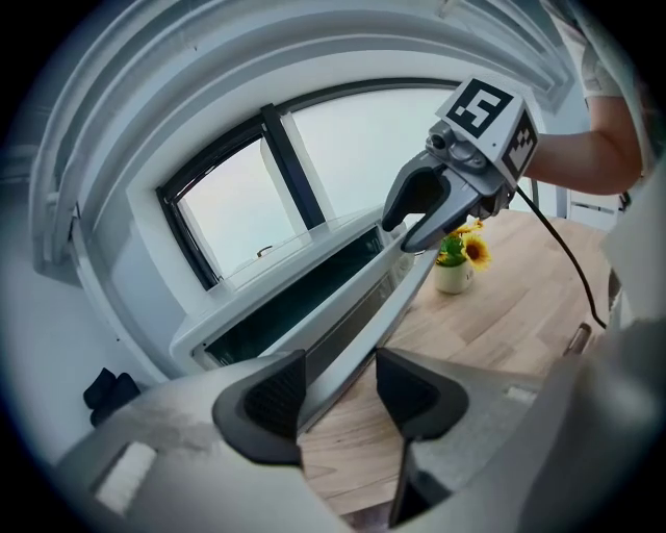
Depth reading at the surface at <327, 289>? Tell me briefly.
Roughly 0.273 m from the viewpoint.
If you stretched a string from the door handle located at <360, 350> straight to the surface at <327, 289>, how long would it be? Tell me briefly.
Close to 0.180 m.
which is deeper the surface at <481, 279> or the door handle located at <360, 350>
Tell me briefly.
The farther one is the surface at <481, 279>.
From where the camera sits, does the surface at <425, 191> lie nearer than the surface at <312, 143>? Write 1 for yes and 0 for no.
1
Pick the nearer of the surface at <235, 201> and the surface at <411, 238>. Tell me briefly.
That would be the surface at <411, 238>.
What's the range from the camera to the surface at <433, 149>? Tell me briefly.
I'd say 0.134 m.
